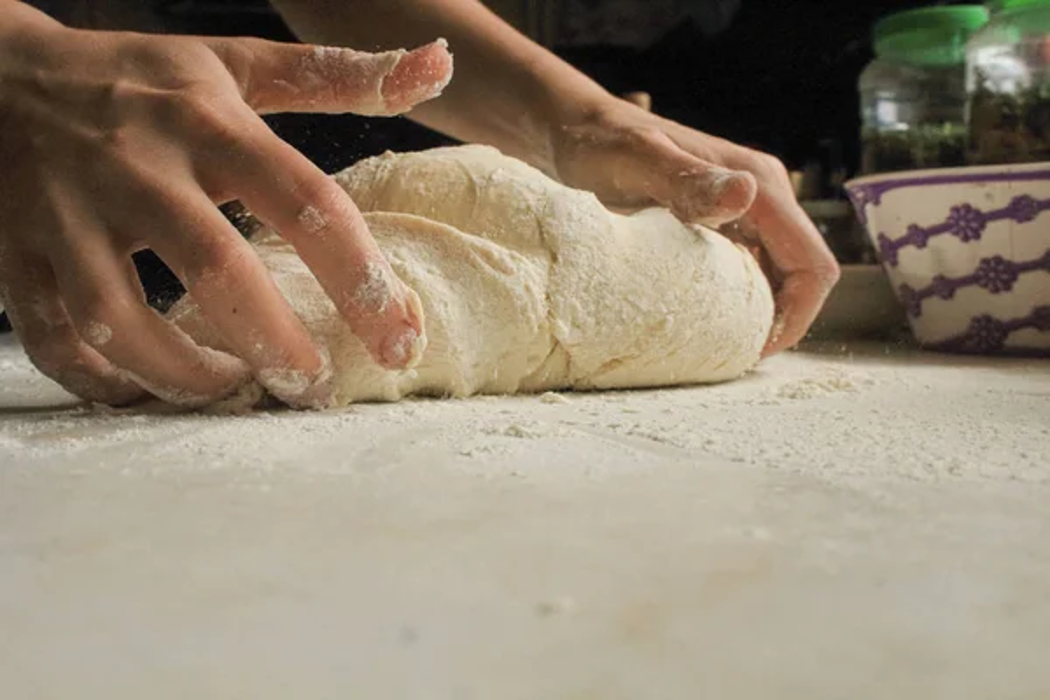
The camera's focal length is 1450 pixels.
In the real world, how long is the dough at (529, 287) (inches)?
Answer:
9.4 inches
